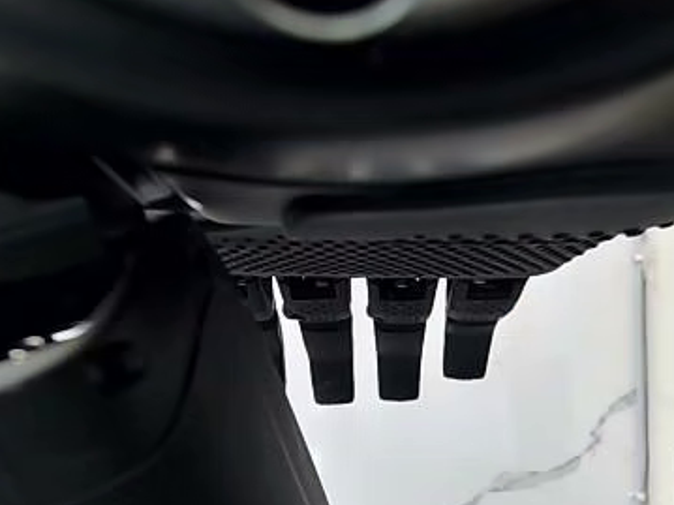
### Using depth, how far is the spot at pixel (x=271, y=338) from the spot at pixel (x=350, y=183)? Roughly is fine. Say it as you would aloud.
Four inches

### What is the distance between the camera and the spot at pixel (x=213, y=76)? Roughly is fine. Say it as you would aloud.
Two inches

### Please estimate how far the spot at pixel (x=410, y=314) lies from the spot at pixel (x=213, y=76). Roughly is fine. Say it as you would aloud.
Four inches

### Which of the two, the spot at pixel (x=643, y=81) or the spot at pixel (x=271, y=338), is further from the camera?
The spot at pixel (x=271, y=338)

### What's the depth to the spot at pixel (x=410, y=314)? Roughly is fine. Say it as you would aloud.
Six inches

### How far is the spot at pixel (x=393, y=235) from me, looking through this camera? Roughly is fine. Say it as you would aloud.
Three inches

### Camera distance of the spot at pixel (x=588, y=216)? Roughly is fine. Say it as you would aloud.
Three inches

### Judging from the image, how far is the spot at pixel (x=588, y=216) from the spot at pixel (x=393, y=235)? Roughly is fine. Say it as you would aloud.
One inch

